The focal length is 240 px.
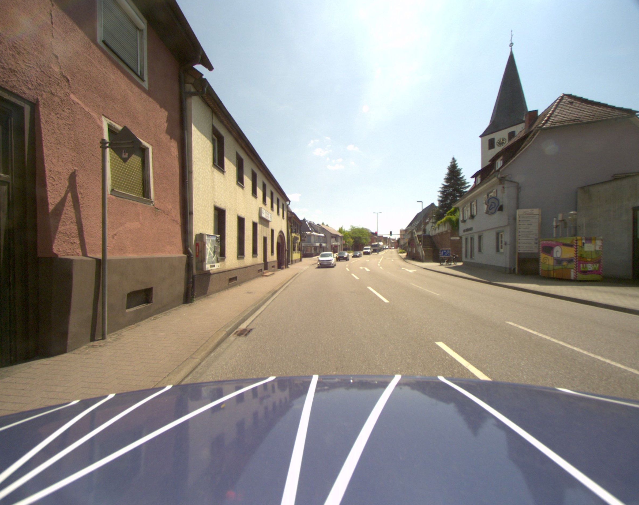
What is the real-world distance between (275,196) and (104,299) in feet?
47.9

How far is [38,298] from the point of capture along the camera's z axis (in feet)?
10.0

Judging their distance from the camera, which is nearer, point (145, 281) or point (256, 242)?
point (145, 281)

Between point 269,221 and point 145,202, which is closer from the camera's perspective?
point 145,202

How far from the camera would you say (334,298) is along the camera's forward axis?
324 inches

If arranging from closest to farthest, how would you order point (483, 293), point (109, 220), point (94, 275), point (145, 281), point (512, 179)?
point (94, 275) → point (109, 220) → point (145, 281) → point (483, 293) → point (512, 179)

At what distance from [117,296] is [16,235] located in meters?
1.50

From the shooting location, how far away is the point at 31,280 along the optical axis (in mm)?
3068

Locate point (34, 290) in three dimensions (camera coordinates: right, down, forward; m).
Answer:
(-3.64, 0.48, 3.05)

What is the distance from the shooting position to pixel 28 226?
119 inches

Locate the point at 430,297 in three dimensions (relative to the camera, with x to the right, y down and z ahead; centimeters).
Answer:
(371, 150, 825)

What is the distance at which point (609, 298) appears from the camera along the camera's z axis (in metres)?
7.52

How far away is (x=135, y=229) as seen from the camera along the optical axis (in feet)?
15.3

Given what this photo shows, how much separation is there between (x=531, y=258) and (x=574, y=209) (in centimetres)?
319

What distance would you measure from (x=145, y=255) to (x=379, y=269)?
16804 millimetres

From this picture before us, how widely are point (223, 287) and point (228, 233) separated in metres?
1.97

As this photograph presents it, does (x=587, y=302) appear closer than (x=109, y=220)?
No

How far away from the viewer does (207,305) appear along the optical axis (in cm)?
685

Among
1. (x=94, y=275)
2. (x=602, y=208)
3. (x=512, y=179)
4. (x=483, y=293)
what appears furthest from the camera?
(x=512, y=179)

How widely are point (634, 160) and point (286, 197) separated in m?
19.9

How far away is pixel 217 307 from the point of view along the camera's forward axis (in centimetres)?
658

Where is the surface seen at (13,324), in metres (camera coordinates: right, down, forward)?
(-3.75, 0.88, 2.92)

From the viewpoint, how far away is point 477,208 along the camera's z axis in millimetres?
18539
